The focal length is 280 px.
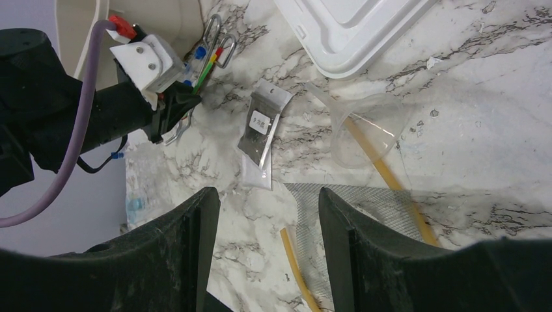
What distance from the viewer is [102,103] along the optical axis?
297mm

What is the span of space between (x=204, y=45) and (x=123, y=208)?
0.58 metres

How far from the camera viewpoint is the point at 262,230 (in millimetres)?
351

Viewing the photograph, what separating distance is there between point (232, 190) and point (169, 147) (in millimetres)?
207

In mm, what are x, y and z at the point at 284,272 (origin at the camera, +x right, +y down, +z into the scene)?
(8, 133, 327)

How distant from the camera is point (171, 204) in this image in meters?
0.54

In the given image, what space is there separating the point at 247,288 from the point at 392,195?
0.810ft

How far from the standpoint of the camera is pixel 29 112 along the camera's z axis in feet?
0.82

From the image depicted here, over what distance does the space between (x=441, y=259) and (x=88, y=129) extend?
337 millimetres

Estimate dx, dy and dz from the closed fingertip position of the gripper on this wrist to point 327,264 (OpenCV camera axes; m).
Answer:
(0.027, 0.027, -0.028)

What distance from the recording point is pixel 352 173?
0.841 feet

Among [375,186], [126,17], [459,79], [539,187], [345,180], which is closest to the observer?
[539,187]

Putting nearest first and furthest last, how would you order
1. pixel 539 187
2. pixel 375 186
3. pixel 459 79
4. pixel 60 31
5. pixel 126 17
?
pixel 539 187 → pixel 459 79 → pixel 375 186 → pixel 126 17 → pixel 60 31

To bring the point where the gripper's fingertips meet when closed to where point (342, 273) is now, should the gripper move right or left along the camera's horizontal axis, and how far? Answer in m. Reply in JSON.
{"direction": "right", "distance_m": 0.027}

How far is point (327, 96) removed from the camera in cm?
25.9

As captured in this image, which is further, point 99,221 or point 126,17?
point 99,221

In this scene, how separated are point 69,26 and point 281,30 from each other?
1.545 feet

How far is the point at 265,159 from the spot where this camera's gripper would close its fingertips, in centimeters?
17.9

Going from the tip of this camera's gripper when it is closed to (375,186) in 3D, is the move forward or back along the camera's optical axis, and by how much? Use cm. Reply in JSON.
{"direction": "forward", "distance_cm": 9.2}

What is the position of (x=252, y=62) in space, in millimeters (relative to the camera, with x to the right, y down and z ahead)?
(-30, -118, 348)

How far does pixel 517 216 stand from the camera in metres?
0.17

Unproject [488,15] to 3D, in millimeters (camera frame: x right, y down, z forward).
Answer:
(136, -91, 180)

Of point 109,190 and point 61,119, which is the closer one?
point 61,119

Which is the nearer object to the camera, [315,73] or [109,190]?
[315,73]

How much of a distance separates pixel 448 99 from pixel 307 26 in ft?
0.46

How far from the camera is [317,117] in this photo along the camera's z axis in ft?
0.92

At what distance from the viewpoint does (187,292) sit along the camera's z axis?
0.10 meters
